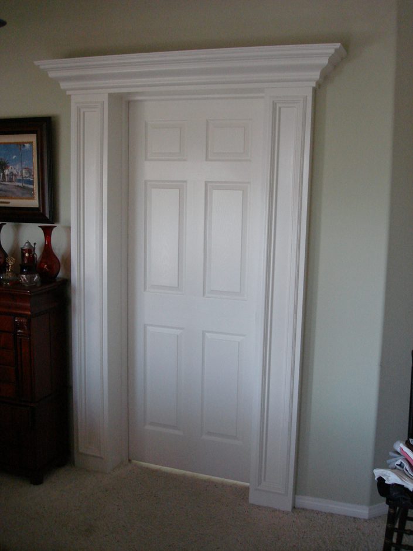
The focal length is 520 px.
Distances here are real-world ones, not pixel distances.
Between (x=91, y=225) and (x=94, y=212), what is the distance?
70 mm

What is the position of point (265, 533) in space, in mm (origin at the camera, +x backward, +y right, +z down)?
(-2398, 271, 1190)

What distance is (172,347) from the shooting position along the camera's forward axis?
2.85m

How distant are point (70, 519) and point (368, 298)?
1.75 m

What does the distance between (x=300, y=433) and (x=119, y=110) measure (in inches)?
74.4

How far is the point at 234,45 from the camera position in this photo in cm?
242

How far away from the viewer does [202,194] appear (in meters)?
2.68

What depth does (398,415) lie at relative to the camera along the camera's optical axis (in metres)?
2.50

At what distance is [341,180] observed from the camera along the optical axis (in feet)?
7.79

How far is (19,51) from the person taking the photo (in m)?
2.81

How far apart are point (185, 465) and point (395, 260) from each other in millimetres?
1588

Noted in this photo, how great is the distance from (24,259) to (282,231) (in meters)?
1.37

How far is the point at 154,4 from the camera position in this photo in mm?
2529

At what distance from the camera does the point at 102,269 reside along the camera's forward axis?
2.73 m

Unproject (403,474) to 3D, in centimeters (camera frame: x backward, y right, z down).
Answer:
(-200, 76, 76)

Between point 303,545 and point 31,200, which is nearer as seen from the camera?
point 303,545

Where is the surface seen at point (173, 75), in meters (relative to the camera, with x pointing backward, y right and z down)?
(-2.46, -0.16, -0.94)

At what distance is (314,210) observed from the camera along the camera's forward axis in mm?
2422

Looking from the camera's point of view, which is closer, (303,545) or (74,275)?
(303,545)

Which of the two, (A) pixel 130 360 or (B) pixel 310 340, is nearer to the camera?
(B) pixel 310 340

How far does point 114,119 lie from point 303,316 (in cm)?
139
